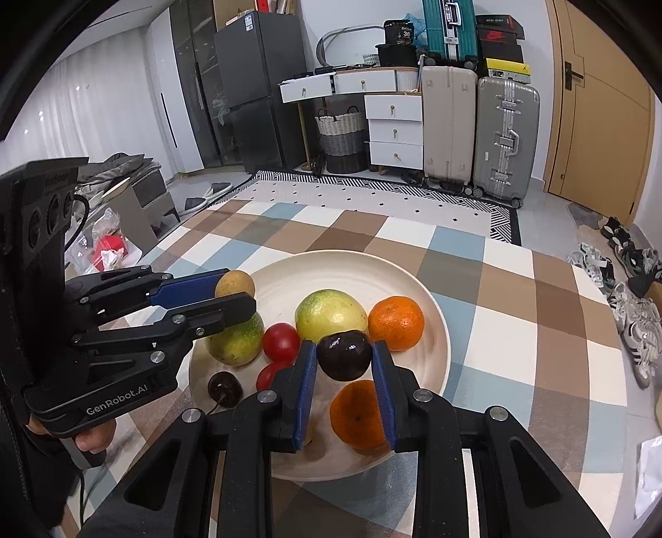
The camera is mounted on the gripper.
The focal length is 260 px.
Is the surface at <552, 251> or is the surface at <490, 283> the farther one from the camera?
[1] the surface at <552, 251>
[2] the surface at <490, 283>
[1] the surface at <552, 251>
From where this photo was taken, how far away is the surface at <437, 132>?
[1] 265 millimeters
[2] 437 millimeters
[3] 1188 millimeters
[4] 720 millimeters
[3] 1188 millimeters
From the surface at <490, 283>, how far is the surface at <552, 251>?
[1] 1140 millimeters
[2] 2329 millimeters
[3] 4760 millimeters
[1] 1140 millimeters
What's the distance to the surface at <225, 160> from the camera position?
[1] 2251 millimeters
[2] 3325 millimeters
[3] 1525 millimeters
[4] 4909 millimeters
[1] 2251 millimeters
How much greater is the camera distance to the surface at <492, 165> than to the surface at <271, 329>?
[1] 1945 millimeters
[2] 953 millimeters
[2] 953 millimeters
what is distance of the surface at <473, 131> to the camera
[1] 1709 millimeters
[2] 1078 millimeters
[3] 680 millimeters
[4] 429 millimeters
[2] 1078 millimeters
